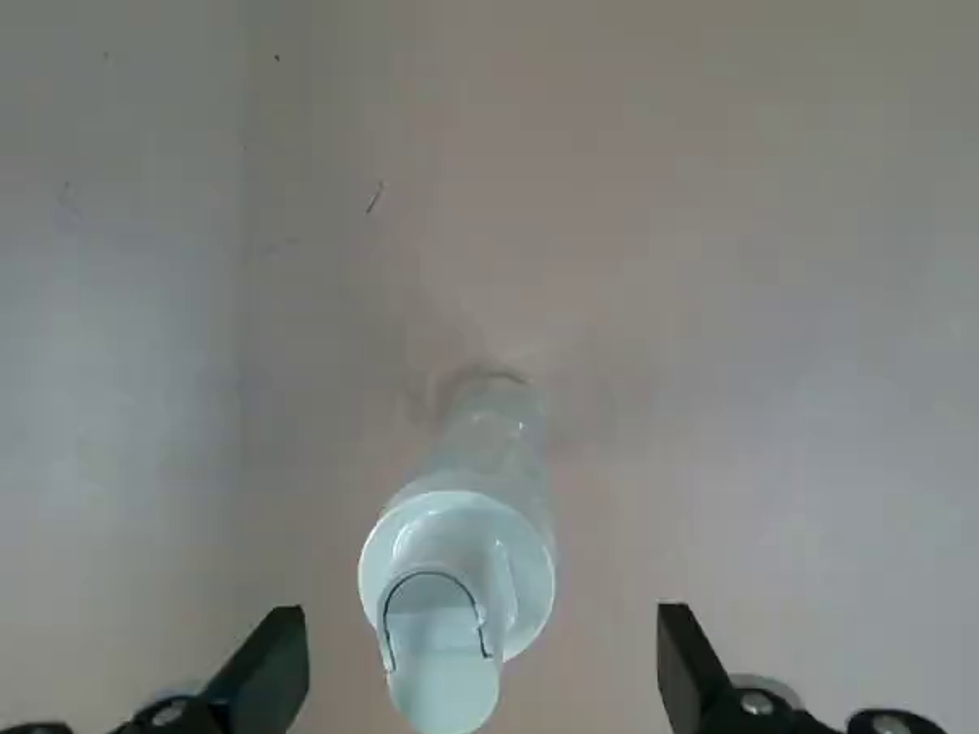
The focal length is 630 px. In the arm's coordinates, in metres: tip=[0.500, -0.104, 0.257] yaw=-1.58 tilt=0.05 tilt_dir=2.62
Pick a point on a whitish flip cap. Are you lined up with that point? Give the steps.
Whitish flip cap: pixel (444, 611)
Spot straight below the gripper: (489, 600)
Error right in the picture ≈ -0.011 m
Error up in the picture ≈ -0.001 m
Picture right, in the arm's axes = (cos(yaw), sin(yaw)) = (cos(-1.58), sin(-1.58)) = (-0.009, -1.000)
Picture up, in the arm's axes = (-sin(yaw), cos(yaw)) = (1.000, -0.009)
Move = error right × picture right + error up × picture up = -0.011 × (-0.009, -1.000) + (-0.001) × (1.000, -0.009) = (-0.001, 0.011) m
Goal = tip + move = (0.500, -0.104) + (-0.001, 0.011) = (0.499, -0.093) m
Length of the move = √((-0.001)² + 0.011²) = 0.011 m
Lined up (within 0.02 m)? 0.011 < 0.02, so yes
